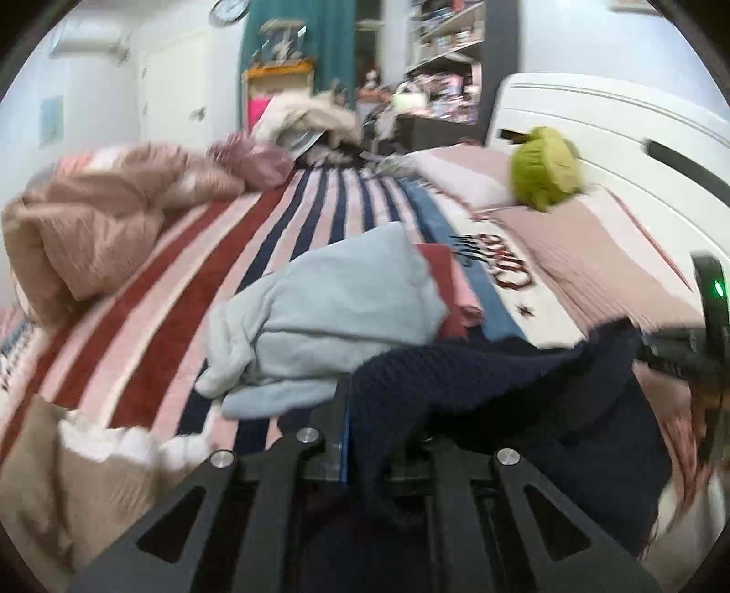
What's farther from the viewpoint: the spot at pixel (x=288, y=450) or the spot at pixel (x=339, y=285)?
The spot at pixel (x=339, y=285), by depth.

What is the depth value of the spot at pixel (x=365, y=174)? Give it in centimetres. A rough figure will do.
Roughly 105 centimetres from the viewpoint.

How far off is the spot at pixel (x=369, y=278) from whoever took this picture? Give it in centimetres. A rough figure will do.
Maybe 28 centimetres.

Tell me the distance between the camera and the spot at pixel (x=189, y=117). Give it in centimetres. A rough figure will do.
Depth: 196 centimetres.

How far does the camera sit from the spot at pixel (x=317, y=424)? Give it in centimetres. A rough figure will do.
That's 9 centimetres.

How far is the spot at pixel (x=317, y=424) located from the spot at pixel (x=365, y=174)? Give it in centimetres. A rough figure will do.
~113 centimetres

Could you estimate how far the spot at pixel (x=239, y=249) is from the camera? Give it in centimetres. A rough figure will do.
It's 52 centimetres away.

